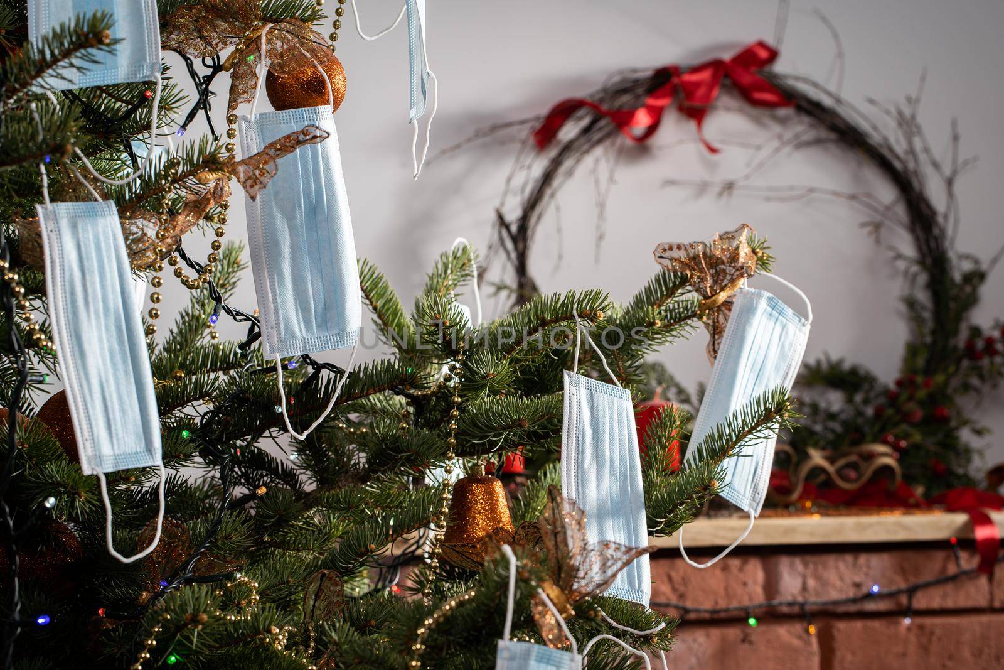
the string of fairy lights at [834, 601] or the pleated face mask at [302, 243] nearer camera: pleated face mask
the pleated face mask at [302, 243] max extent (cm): 25.3
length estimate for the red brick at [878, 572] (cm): 30.6
